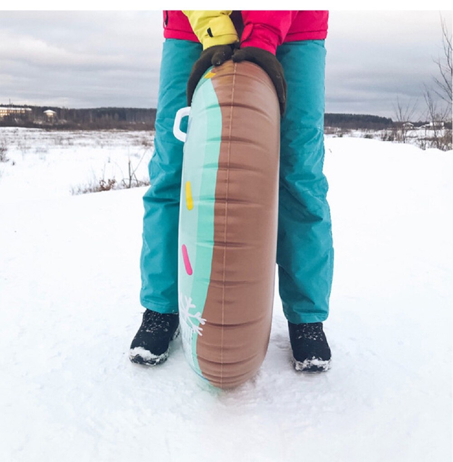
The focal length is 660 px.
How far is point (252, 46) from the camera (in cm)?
174.2
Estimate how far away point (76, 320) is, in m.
2.281
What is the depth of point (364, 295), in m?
2.480
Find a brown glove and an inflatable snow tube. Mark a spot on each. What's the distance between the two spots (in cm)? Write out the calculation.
Brown glove: pixel (267, 67), depth ≈ 173.7 cm
Inflatable snow tube: pixel (229, 222), depth ≈ 163.6 cm
Difference in the image plane ≈ 42.5 cm
Depth difference = 173.7 − 163.6 = 10.1 cm
Distance = √(difference in the image plane² + depth difference²) = √(42.5² + 10.1²) = 43.7 cm
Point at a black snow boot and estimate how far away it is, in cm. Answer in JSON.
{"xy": [154, 338], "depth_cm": 201.3}
